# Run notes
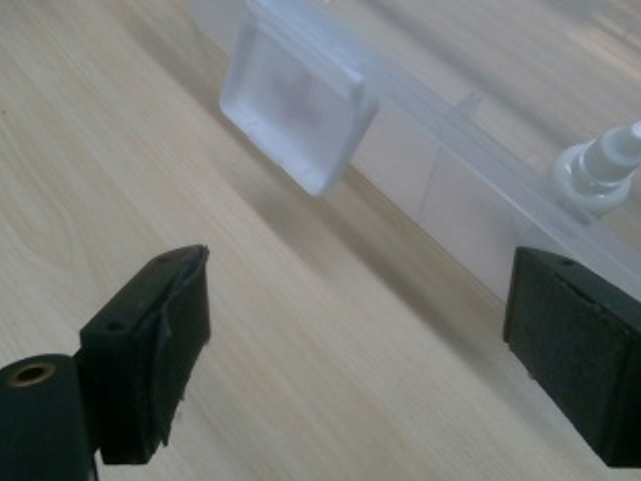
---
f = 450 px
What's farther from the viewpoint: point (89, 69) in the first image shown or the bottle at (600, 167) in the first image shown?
Point (89, 69) in the first image shown
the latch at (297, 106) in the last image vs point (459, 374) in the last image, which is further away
Point (459, 374) in the last image
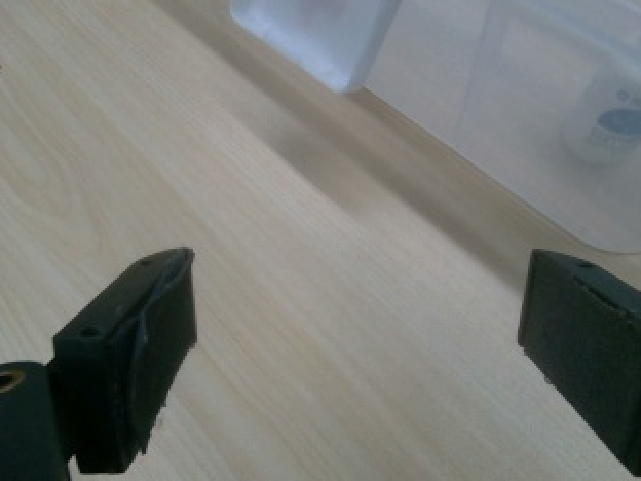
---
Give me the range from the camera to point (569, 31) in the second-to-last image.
~0.265 m
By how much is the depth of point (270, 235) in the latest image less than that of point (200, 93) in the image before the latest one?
0.069 m
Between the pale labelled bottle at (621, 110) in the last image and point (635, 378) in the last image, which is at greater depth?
The pale labelled bottle at (621, 110) in the last image
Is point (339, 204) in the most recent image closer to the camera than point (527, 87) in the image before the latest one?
Yes
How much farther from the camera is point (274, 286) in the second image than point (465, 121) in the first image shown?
0.051 m
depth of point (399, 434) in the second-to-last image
~0.206 m
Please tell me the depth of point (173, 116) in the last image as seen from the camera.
~0.235 m
